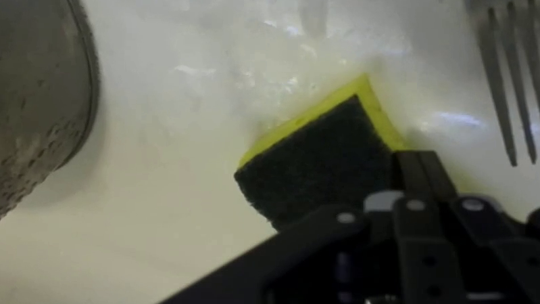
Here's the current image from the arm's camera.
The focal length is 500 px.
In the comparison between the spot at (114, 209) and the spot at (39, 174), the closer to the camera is the spot at (39, 174).
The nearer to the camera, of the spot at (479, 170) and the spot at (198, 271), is the spot at (479, 170).
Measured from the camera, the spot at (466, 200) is 125 millimetres away.
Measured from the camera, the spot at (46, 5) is 208 millimetres away.
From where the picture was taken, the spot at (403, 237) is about 105 millimetres away.
